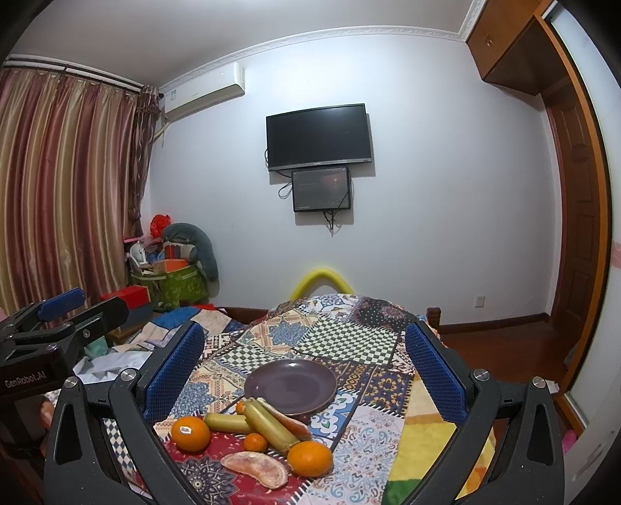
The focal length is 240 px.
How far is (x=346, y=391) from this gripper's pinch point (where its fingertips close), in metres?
0.391

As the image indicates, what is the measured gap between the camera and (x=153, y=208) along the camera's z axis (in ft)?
6.605

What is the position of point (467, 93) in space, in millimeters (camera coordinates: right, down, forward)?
(1250, -1252, 1174)

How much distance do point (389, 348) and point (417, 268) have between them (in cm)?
112.7

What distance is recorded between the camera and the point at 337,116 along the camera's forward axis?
1.424m

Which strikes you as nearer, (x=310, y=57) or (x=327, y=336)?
(x=327, y=336)

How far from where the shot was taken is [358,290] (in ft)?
5.535

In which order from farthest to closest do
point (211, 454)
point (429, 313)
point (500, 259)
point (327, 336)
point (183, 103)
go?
point (183, 103)
point (500, 259)
point (429, 313)
point (327, 336)
point (211, 454)

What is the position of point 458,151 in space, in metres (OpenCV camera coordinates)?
(1.087, -0.745, 1.313)

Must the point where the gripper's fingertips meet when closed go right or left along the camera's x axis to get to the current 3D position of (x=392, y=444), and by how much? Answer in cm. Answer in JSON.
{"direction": "right", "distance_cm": 14.3}

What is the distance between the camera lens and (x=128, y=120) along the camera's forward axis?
5.006ft

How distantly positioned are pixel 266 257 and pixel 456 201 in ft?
4.782

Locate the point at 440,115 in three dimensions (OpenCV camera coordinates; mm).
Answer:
(978, -1016, 1291)

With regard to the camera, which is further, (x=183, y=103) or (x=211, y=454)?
(x=183, y=103)

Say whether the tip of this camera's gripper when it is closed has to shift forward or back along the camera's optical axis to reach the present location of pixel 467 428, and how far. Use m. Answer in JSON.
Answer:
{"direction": "back", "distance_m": 0.088}

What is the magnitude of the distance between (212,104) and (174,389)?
226.4 cm

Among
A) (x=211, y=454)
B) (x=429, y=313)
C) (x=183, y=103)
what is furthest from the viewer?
(x=183, y=103)

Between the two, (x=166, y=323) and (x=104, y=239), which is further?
(x=104, y=239)

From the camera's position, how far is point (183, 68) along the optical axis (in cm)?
153.7

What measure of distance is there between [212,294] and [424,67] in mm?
2595

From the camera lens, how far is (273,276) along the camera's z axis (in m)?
1.821

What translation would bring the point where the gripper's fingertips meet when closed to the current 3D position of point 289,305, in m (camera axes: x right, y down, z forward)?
(-0.058, 0.162, 0.847)

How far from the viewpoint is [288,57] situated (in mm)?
1453

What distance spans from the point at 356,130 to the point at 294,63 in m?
0.824

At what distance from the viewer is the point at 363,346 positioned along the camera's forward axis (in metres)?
0.616

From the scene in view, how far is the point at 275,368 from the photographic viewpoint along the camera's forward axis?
51.9 cm

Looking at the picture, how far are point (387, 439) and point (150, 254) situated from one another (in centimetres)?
205.1
